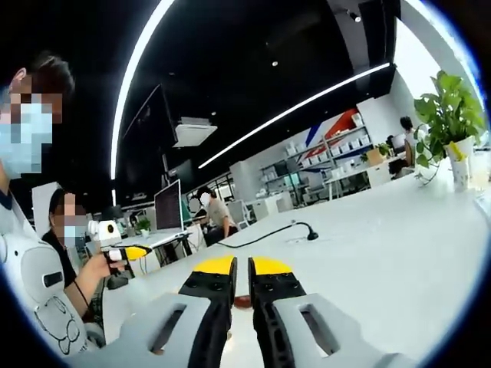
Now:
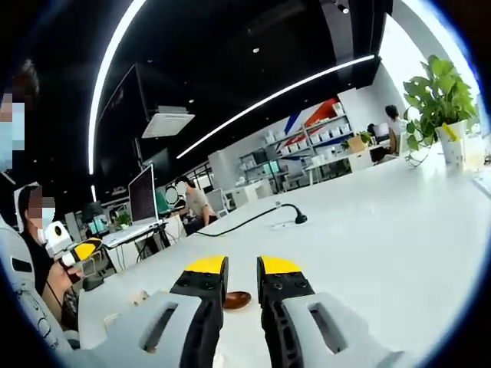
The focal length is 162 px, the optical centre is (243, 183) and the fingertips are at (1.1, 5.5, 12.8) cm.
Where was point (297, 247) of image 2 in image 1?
[306, 261]
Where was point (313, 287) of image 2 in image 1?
[304, 288]
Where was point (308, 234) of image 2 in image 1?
[318, 250]
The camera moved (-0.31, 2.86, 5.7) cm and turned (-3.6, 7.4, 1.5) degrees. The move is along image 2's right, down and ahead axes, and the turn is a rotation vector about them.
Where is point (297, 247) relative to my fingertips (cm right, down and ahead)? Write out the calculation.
Match in image 1: (306, 261)
Lens distortion: too large to triangulate
Depth by eye ≈ 30.5 cm
Right of the camera ≈ 11.2 cm
Down from the camera ≈ 13.2 cm
From the fingertips = (right, down, depth) - fingertips = (11.2, 13.2, 30.5) - (1.1, 5.5, 12.8) = (10.1, 7.7, 17.7) cm
Would the fingertips close on that exact spot? no
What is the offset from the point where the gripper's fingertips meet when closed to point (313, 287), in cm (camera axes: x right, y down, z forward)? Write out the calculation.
Match in image 1: (304, 288)
Lens distortion: too large to triangulate
Depth by eye ≈ 17.1 cm
Right of the camera ≈ 9.5 cm
Down from the camera ≈ 14.2 cm
From the fingertips = (right, down, depth) - fingertips = (9.5, 14.2, 17.1) - (1.1, 5.5, 12.8) = (8.4, 8.7, 4.3) cm
Would the fingertips close on that exact spot? no
